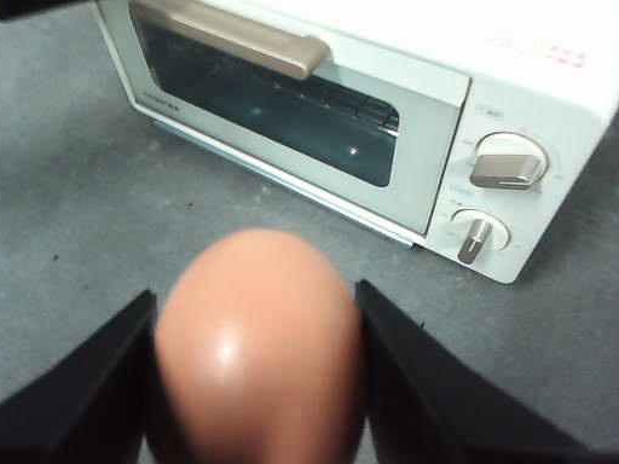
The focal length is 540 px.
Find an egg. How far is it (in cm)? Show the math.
Pixel: (260, 343)
Edge pixels: (155, 346), (362, 346)
Apparent span = 362 - 155 = 207 px
Physical span ≈ 3.8 cm
Depth = focal length * physical span / apparent span = 540 * 3.8 / 207 = 9.9 cm
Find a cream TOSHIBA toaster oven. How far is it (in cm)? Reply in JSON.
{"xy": [405, 52], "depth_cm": 29.0}
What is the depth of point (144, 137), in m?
0.535
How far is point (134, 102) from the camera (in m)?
0.506
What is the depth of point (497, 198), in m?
0.327
